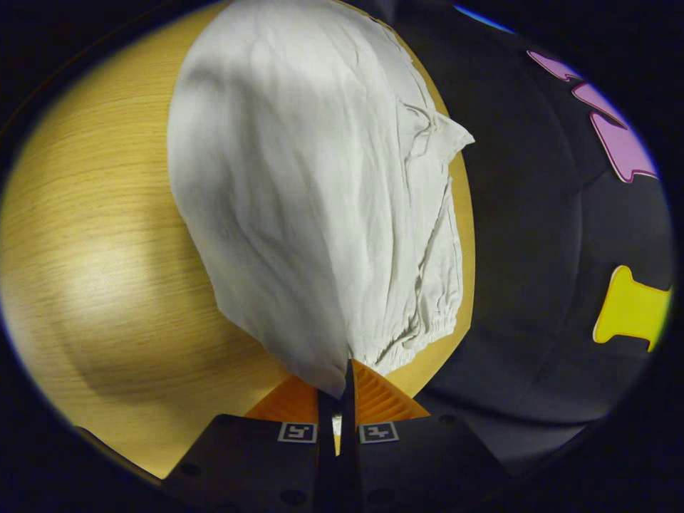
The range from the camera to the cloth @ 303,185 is 12.7 centimetres.
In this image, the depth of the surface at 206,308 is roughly 10.5 centimetres.
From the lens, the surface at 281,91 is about 11.0 centimetres away.
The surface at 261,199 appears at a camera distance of 11.1 centimetres.
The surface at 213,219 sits 10.0 centimetres from the camera.
